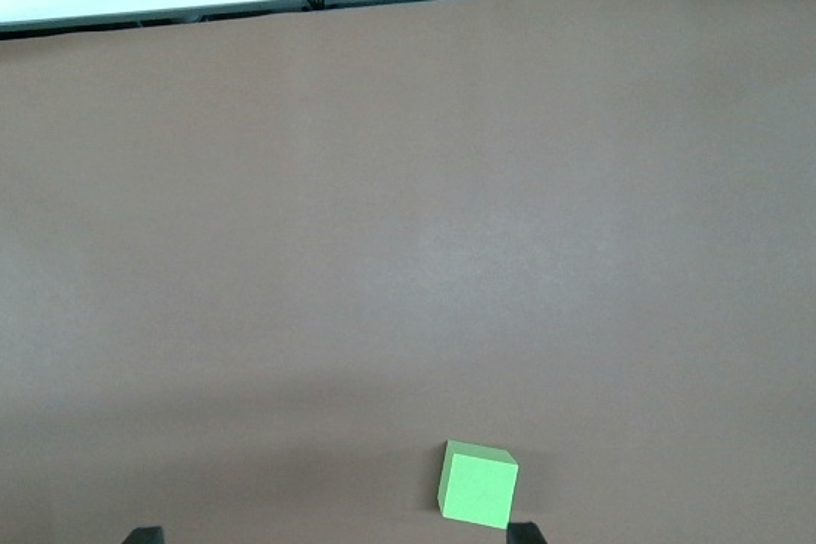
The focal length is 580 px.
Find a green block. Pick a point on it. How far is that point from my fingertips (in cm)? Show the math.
Where the fingertips would meet: at (338, 532), depth ≈ 16.4 cm
Green block: at (478, 483), depth ≈ 52.8 cm
Forward = object depth - fingertip depth = 52.8 - 16.4 = 36.4 cm
Right of the fingertips ≈ 10.4 cm
Down from the fingertips ≈ 8.8 cm
Straight-line distance = sqrt(forward^2 + right^2 + down^2) = sqrt(36.4^2 + 10.4^2 + 8.8^2) = 38.9 cm
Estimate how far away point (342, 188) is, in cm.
58.6
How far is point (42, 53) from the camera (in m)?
0.59
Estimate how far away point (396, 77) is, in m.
0.58
